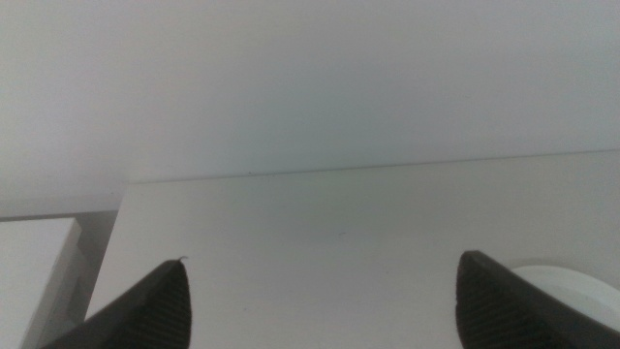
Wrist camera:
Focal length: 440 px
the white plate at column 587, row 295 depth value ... 481 mm
